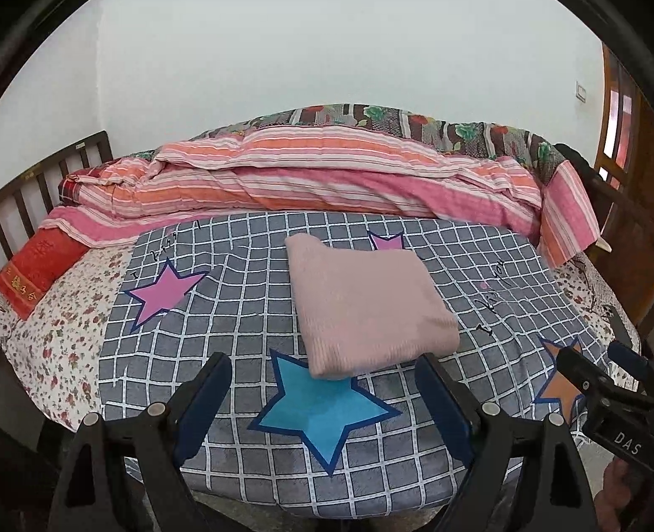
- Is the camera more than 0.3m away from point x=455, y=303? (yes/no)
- yes
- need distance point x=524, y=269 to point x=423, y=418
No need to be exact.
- approx. 0.46m
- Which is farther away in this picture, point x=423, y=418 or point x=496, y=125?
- point x=496, y=125
